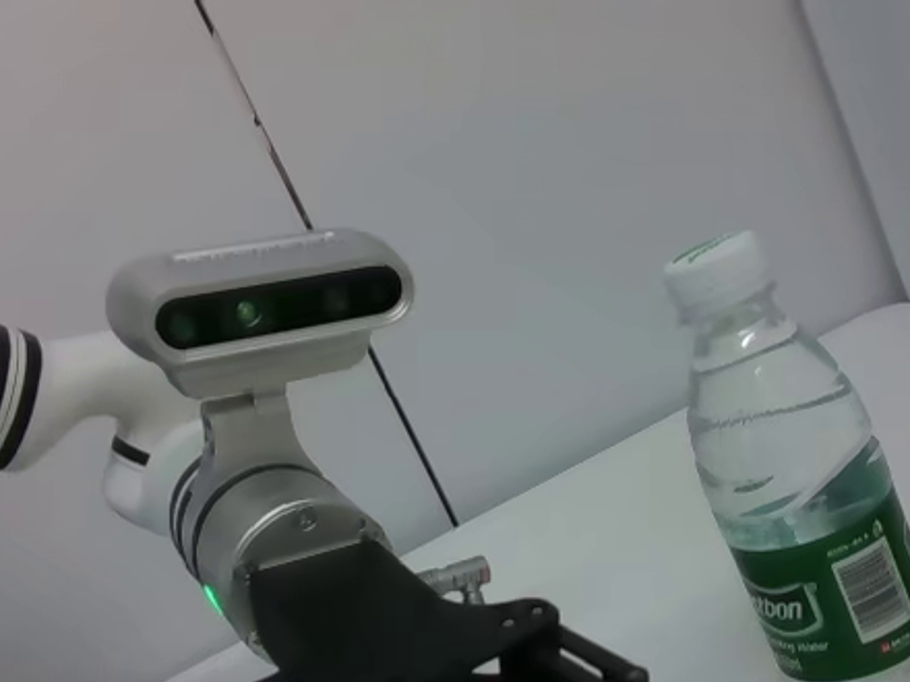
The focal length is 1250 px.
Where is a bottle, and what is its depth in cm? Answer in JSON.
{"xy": [791, 459], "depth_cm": 40.1}
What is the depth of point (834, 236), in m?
0.900
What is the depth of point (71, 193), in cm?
75.2
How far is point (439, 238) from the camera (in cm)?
82.4
